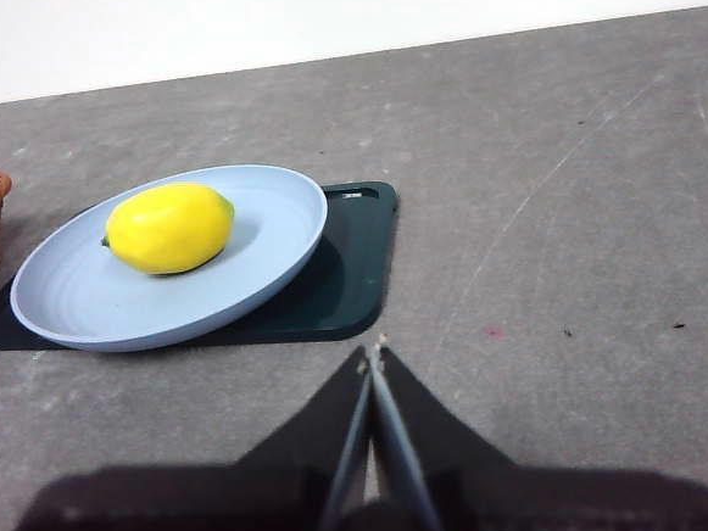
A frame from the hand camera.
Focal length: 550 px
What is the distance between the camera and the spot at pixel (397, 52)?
approximately 27.1 in
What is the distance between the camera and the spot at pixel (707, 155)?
approximately 14.9 in
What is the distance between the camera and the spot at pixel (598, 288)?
approximately 11.7 in
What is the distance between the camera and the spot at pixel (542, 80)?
approximately 21.1 in
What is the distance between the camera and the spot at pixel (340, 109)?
approximately 22.5 in
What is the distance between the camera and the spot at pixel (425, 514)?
approximately 3.0 in
